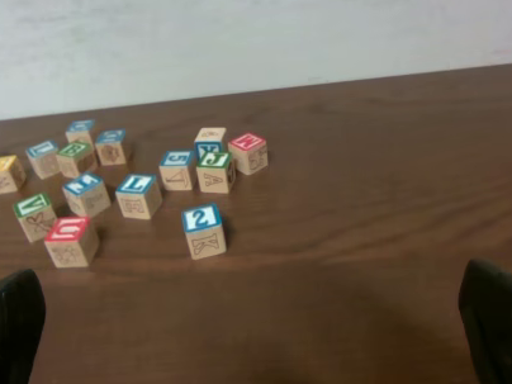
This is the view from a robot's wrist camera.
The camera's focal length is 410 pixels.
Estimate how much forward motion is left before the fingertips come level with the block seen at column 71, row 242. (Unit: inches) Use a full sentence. Projected onto the approach axis, the distance from the fingertips to the block seen at column 71, row 242 comes to 7.8 in.
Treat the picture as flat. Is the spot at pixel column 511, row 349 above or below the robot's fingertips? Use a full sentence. In the picture, the spot at pixel column 511, row 349 is below the robot's fingertips.
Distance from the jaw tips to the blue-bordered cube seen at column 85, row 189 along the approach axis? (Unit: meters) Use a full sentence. The gripper's remaining advance to be level with the blue-bordered cube seen at column 85, row 189 is 0.266 m.
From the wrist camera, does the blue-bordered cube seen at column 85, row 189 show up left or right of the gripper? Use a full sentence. With respect to the fingers, the blue-bordered cube seen at column 85, row 189 is located on the left.
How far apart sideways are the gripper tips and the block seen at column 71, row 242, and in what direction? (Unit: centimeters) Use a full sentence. The lateral move that lines the hand up with the block seen at column 71, row 242 is 13.9 cm to the left.
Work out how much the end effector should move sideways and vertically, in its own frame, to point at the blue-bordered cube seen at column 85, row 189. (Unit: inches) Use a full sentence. The alignment correction needed for the blue-bordered cube seen at column 85, row 189 in the tool frame is 5.9 in to the left and 4.7 in down.
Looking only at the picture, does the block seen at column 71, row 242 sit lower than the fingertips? No.
